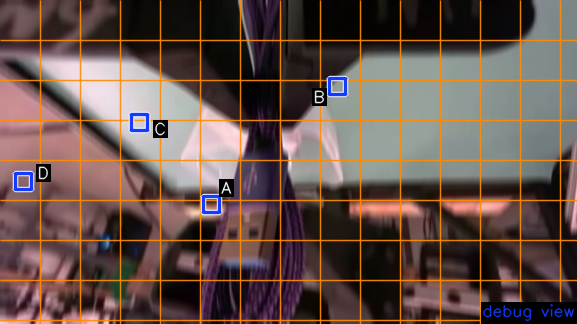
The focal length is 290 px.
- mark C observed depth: 0.45m
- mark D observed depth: 2.58m
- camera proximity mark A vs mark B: Mark B
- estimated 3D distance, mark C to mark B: 0.30m
